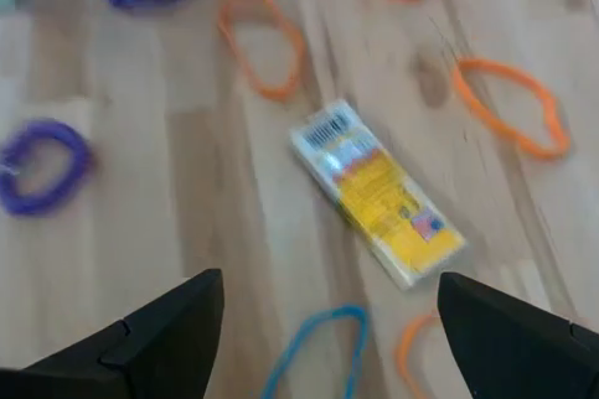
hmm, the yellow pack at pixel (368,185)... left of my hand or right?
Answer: Right.
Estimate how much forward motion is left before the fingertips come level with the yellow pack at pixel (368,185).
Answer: 9.8 cm.
